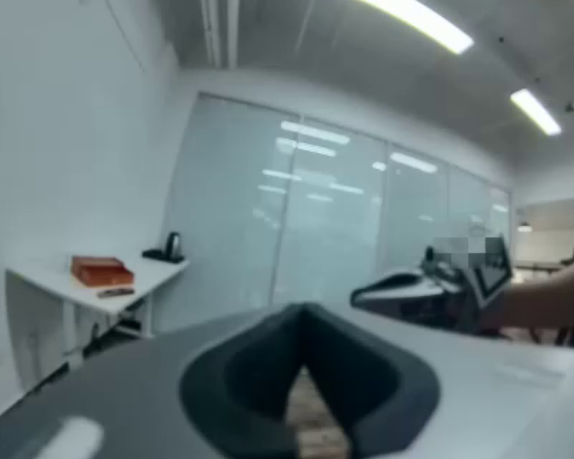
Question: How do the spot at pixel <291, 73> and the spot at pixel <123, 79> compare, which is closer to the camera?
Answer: spot at pixel <123, 79>

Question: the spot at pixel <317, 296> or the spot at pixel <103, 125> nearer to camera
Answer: spot at pixel <103, 125>

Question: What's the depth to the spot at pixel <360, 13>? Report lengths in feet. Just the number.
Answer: 5

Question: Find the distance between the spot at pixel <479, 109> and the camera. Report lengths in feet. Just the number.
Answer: 9

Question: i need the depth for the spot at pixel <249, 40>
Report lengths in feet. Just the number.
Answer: 6

